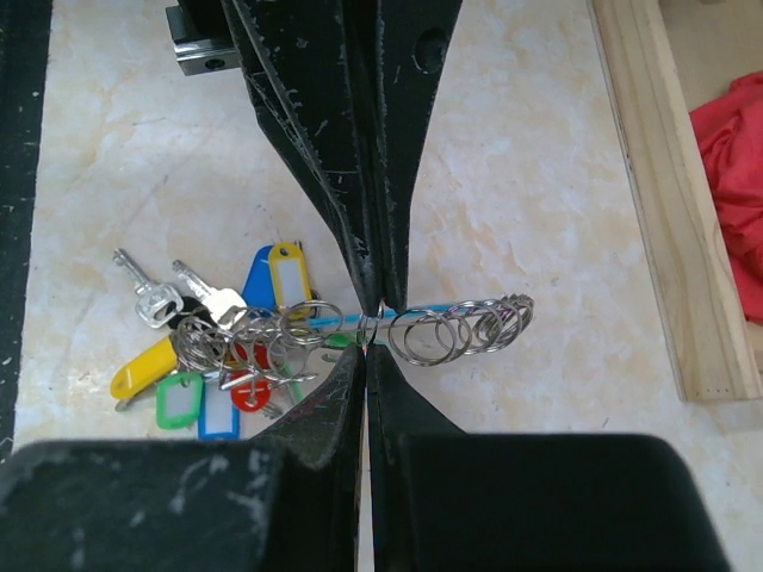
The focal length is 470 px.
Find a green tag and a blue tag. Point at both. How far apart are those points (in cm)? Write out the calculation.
Green tag: at (179, 392), depth ≈ 25.5 cm
Blue tag: at (258, 294), depth ≈ 28.4 cm
Gap across the image ≈ 6.4 cm
Depth gap = 28.4 − 25.5 = 2.9 cm
Straight-line distance = √(gap across the image² + depth gap²) = √(6.4² + 2.9²) = 7.0 cm
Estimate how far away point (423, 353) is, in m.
0.306
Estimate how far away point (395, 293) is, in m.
0.140
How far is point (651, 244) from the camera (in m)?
0.369
